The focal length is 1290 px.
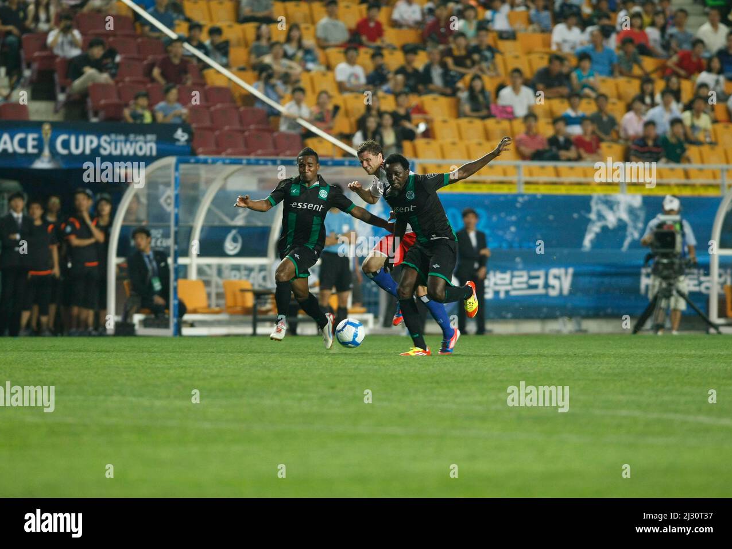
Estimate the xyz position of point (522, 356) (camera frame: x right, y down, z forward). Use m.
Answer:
(1.75, 0.92, 14.44)

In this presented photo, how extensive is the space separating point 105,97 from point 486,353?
30.5ft

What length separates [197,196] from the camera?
21.7 m

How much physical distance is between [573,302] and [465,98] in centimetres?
536

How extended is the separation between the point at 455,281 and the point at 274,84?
16.4ft

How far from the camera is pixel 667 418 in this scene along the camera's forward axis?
319 inches

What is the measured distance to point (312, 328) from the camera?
893 inches

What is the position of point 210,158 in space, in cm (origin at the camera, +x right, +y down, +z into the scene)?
(-243, -181, 2018)

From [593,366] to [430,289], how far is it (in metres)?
2.01

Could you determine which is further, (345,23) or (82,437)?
(345,23)

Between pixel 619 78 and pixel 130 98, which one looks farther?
pixel 619 78

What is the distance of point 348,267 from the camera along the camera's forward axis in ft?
67.6

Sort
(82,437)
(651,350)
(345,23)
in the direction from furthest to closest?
(345,23) > (651,350) > (82,437)

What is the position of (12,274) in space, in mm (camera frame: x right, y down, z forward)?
(-5511, -4, 20089)

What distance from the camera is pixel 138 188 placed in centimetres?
2046

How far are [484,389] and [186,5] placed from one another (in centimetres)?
1670

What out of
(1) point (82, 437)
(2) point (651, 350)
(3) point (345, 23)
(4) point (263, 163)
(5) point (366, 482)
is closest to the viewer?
(5) point (366, 482)

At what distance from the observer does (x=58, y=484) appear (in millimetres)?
5815

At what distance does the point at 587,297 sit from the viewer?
882 inches

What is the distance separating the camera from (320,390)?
31.9 ft

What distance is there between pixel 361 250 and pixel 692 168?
6754mm

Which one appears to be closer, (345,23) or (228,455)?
(228,455)

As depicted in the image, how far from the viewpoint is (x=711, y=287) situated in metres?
22.8
